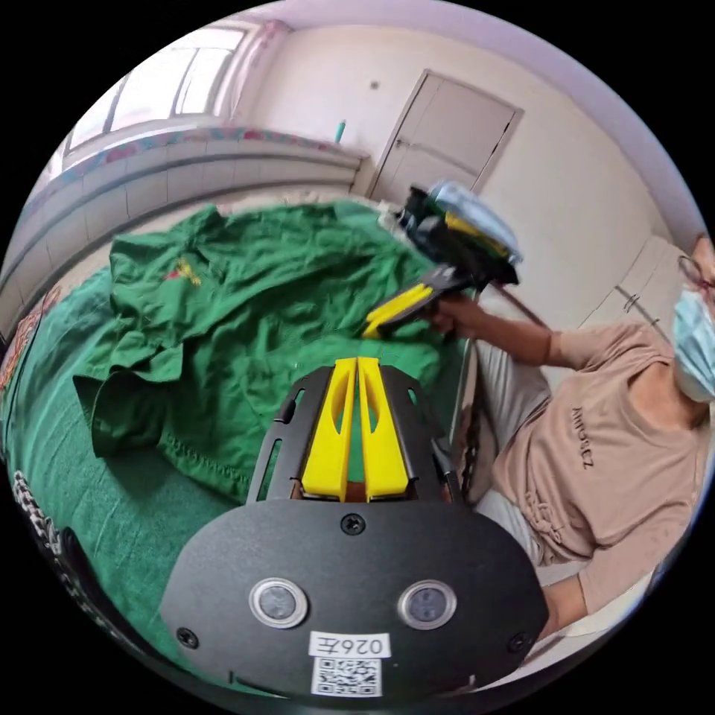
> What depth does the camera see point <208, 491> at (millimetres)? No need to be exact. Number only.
195
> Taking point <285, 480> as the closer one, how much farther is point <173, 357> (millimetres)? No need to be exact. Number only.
160
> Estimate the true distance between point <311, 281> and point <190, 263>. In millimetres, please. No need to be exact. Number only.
312
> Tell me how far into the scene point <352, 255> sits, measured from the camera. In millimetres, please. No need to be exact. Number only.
579
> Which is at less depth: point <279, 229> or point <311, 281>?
point <311, 281>
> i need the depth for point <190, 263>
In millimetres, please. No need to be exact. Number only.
365
